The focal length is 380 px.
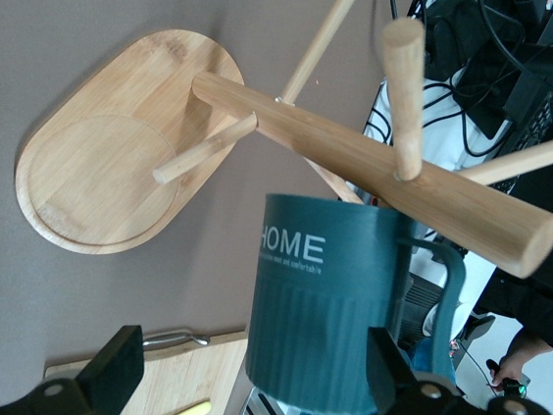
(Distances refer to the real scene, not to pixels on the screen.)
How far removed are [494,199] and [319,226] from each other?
6.9 centimetres

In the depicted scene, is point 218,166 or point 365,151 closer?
point 365,151

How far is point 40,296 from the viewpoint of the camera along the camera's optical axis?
0.344m

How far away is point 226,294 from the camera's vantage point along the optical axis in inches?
18.74

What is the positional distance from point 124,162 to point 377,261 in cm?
24.1

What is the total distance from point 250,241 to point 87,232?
0.186 metres

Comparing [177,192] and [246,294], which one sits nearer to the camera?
[177,192]

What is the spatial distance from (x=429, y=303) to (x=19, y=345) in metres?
0.645

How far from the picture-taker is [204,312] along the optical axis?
0.469 meters

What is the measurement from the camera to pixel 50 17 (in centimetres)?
25.9

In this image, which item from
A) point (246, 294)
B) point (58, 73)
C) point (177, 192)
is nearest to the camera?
point (58, 73)

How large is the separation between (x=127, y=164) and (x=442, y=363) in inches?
10.93

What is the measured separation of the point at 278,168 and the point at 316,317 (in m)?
0.281

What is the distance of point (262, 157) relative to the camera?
414mm

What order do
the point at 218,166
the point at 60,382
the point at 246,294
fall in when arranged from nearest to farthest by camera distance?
the point at 60,382 → the point at 218,166 → the point at 246,294

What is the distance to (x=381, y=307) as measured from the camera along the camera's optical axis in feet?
0.561

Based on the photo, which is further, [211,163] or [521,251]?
[211,163]

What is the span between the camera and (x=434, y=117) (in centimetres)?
56.6

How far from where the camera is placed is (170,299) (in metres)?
0.430

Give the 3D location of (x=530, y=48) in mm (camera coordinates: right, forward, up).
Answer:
(341, 502, 213)

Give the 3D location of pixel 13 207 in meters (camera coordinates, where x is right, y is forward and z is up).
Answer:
(-0.208, 0.299, 0.000)

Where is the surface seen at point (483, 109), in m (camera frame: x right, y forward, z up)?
(0.339, 0.613, 0.160)

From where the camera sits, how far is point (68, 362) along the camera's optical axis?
0.391 metres
